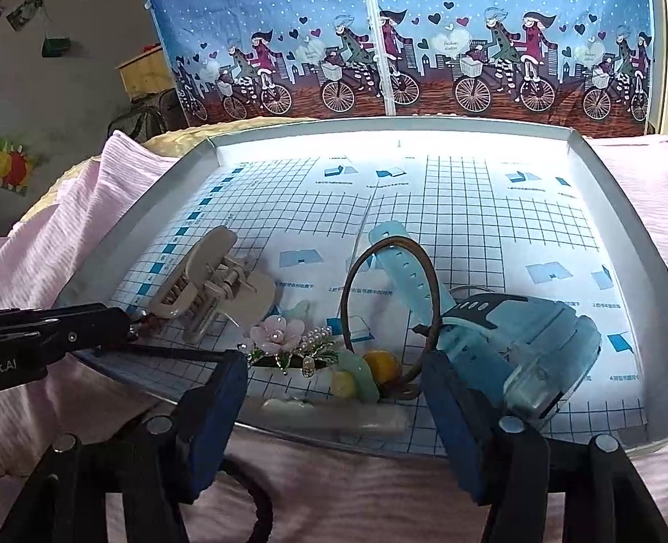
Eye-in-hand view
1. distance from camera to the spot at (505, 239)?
I'd say 187 millimeters.
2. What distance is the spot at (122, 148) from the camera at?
Maybe 360 millimeters.
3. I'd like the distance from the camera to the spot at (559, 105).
The spot at (559, 105) sits about 669 millimeters away.
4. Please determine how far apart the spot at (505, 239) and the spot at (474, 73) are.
Approximately 732 millimeters.
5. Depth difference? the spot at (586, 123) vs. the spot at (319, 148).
My estimate is 375 millimeters.
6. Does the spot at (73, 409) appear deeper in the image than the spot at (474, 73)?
No
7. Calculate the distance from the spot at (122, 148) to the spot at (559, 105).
I'd say 932 millimeters.
